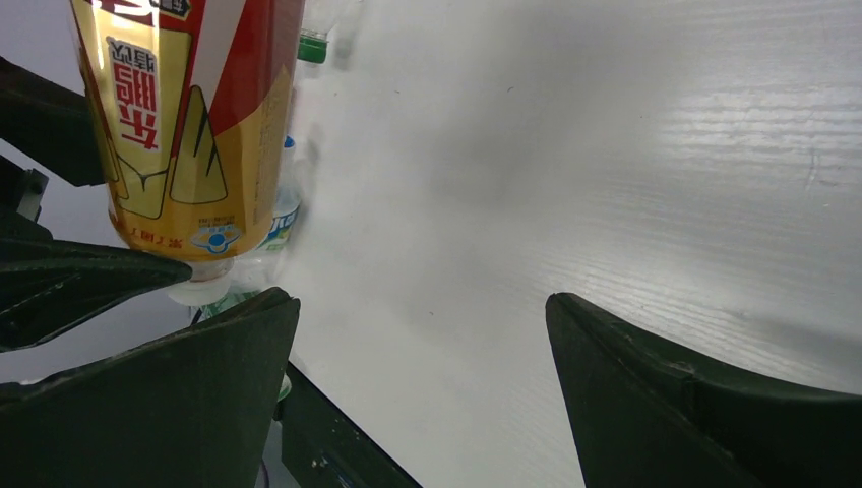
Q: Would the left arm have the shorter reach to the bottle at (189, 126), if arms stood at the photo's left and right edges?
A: Yes
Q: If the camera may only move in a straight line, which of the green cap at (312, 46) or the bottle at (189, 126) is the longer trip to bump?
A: The green cap
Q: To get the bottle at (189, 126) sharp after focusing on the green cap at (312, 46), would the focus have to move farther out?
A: No
